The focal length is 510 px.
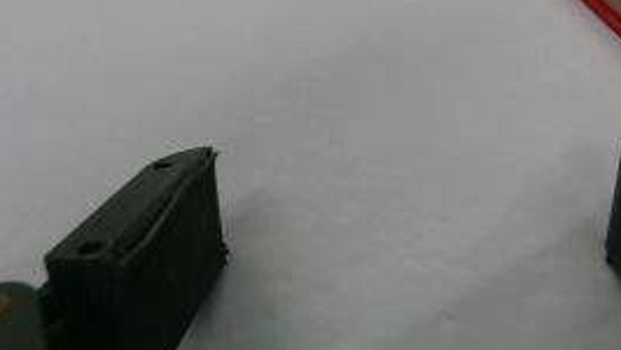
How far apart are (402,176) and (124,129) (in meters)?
0.065

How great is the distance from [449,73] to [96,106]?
85 mm

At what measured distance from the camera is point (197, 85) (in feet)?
0.413

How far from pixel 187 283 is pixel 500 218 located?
2.45 inches

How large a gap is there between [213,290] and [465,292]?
4.9cm

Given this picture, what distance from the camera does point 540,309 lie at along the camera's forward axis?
0.094 meters

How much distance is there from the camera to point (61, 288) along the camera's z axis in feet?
0.213

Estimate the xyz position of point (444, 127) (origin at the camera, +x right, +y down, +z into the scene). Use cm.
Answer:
(3.1, -1.1, 11.4)

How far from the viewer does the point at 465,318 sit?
0.314 feet

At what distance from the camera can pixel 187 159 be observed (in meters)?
0.086

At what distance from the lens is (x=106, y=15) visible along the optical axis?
0.139 m

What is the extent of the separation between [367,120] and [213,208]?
0.146 ft

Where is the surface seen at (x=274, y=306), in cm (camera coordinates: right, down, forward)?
(-0.7, 2.5, 10.1)

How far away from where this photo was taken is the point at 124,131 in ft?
0.402

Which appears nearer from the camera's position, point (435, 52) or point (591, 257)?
point (591, 257)

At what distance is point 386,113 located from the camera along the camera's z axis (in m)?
0.117

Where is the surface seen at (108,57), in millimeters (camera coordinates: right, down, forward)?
(-50, -30, 133)

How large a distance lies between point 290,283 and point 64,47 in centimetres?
8.6

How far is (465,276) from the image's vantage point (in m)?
0.099

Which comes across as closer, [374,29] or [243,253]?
[243,253]
